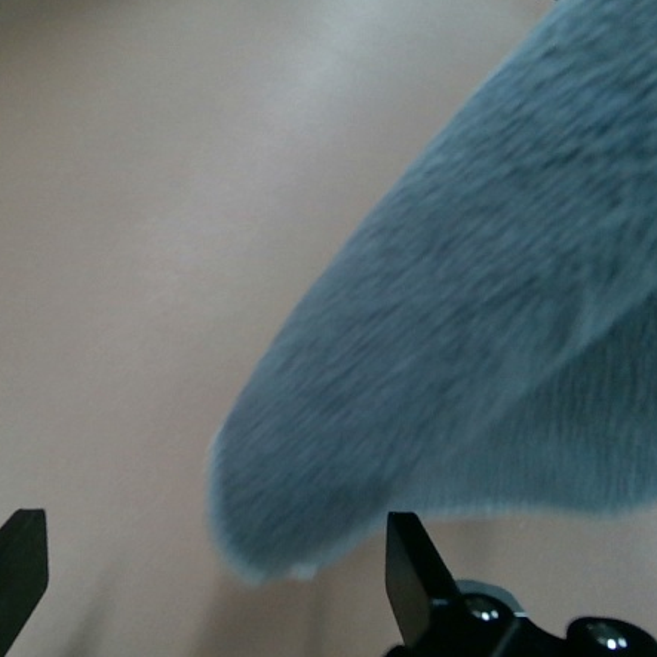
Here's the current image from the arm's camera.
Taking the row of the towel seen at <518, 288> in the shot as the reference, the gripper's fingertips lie below it.
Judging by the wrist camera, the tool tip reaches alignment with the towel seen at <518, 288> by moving up.
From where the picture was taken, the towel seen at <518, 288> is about 13.0 cm away.
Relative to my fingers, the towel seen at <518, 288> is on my right.
